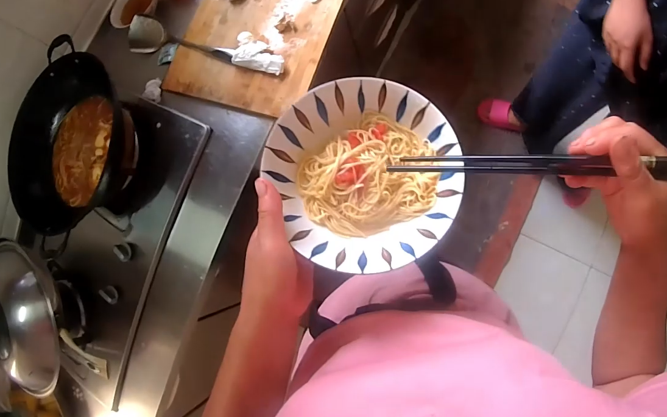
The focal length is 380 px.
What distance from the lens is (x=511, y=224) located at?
1331 mm

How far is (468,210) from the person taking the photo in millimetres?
1436

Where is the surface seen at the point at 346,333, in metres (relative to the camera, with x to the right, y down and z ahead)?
(0.012, 0.129, 0.370)

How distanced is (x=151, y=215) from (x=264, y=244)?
1.672ft

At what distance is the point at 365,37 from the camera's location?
3.431 feet

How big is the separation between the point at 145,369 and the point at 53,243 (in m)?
0.34

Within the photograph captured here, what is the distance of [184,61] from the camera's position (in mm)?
710

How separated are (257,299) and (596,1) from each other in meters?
0.71

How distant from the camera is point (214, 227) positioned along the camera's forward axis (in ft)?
2.27

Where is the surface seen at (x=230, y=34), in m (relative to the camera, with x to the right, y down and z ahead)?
(-0.216, -0.356, 0.693)

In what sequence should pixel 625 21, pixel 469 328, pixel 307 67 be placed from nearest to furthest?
pixel 469 328 < pixel 625 21 < pixel 307 67

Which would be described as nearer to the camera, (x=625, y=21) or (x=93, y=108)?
(x=625, y=21)

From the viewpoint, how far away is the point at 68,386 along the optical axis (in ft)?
2.28

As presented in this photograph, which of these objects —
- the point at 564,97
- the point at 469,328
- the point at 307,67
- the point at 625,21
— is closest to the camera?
the point at 469,328

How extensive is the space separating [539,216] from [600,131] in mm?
1205

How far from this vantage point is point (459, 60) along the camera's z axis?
1396 millimetres

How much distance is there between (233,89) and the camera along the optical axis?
67.7 cm

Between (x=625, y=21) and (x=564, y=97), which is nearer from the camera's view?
(x=625, y=21)

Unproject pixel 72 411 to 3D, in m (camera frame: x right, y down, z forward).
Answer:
(-0.692, 0.547, 0.704)

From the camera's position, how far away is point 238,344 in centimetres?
32.1

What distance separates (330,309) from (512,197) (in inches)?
44.21

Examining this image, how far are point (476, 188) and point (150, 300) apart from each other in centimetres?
121.7
